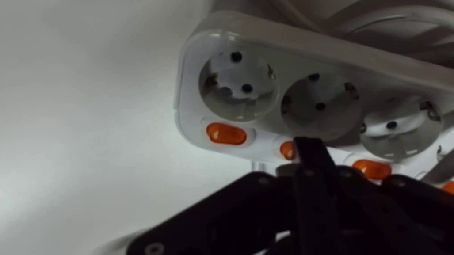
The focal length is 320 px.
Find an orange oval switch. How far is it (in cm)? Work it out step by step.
Location: (224, 134)
Endpoints: (206, 131), (246, 137)
Apparent size = √((246 - 206)² + (137 - 131)²) = 40 px
Actual size ≈ 2.2 cm
Distance = focal length × actual size / apparent size = 320 × 2.2 / 40 = 17.6 cm
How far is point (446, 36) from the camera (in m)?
0.194
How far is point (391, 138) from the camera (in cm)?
17.0
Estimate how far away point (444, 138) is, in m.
0.163
